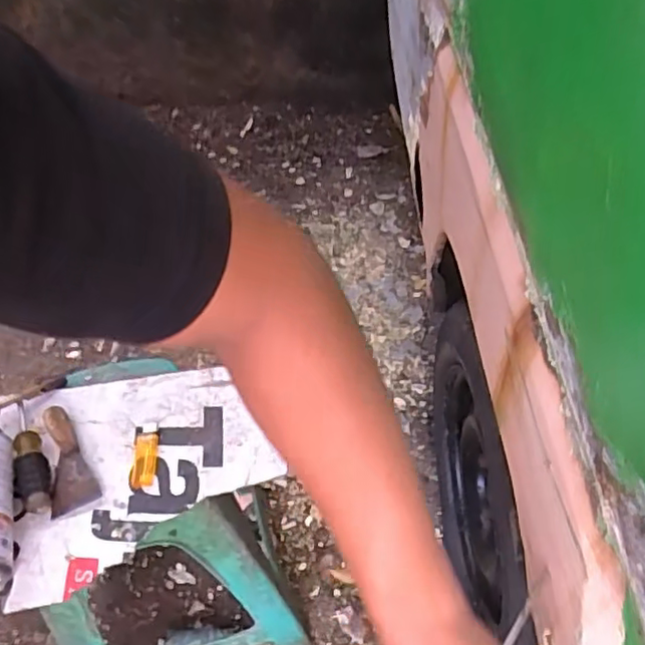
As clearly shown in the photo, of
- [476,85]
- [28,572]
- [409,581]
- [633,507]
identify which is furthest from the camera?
[28,572]

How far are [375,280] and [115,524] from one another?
3.063 feet

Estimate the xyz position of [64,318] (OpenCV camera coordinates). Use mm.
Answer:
(-107, -1, 273)

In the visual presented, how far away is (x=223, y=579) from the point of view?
31.57 inches

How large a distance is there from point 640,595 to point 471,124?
0.43m

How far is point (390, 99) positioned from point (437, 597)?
173.9 centimetres

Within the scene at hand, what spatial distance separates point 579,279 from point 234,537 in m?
0.51

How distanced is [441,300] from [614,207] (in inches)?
19.65

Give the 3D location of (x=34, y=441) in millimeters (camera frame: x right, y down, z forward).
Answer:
(-330, 140, 741)

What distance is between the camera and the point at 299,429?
0.32m

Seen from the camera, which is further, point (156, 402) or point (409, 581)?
point (156, 402)

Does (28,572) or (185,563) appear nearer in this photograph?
(28,572)

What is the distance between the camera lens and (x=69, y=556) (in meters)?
0.65

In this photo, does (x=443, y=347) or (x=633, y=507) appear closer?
(x=633, y=507)

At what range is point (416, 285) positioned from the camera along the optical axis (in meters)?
1.47

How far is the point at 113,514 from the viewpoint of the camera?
67.8cm

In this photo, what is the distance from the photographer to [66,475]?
70.6 centimetres

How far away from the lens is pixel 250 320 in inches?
12.20

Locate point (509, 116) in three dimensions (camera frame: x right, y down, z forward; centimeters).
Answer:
(15.6, -16.9, 53.2)

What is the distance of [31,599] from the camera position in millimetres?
613

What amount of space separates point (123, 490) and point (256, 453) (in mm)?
148

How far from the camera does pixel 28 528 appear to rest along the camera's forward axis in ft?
2.20

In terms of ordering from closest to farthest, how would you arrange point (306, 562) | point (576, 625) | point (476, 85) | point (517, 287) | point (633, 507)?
point (633, 507) → point (576, 625) → point (517, 287) → point (476, 85) → point (306, 562)
